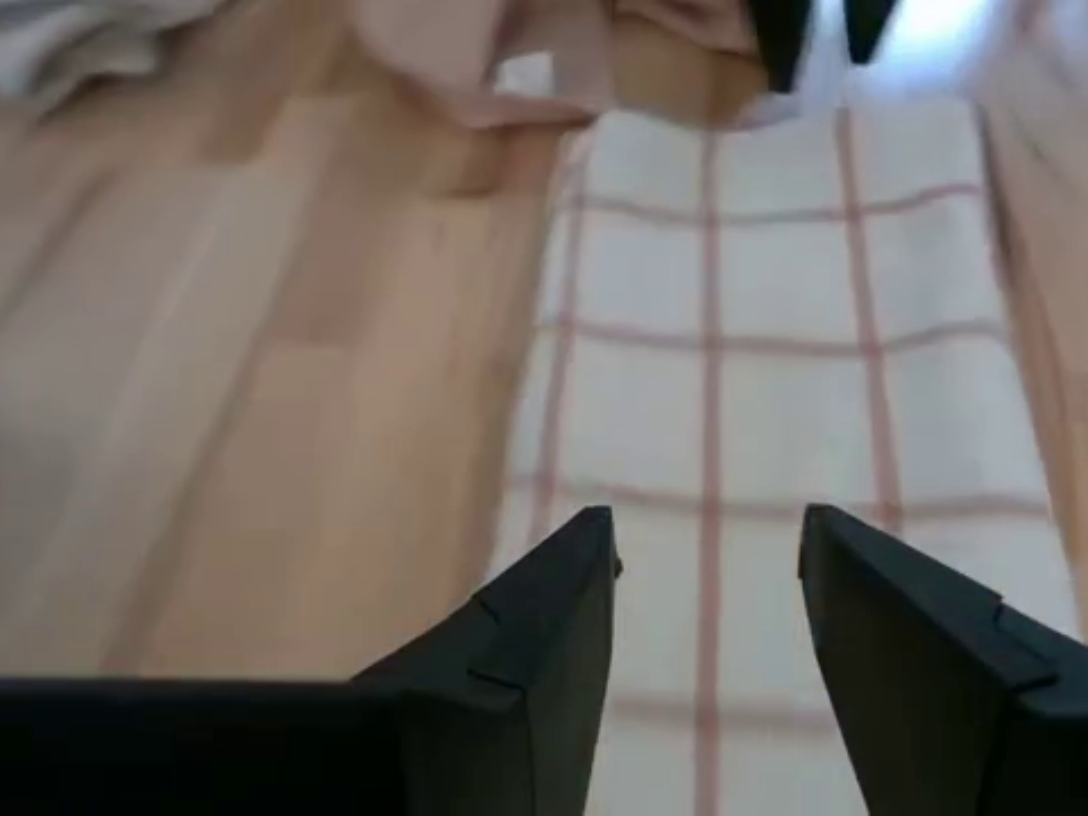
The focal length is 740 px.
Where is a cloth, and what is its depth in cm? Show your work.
Position in the image: (776, 370)
Edges: (509, 473), (1036, 450)
Size in pixels = sqrt((1036 - 509)**2 + (473 - 450)**2) = 528 px
True size ~ 18.4 cm
Depth = focal length * true size / size in pixels = 740 * 18.4 / 528 = 25.8 cm
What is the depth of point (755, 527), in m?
0.24
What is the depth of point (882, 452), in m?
0.26
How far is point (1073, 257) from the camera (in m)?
0.30
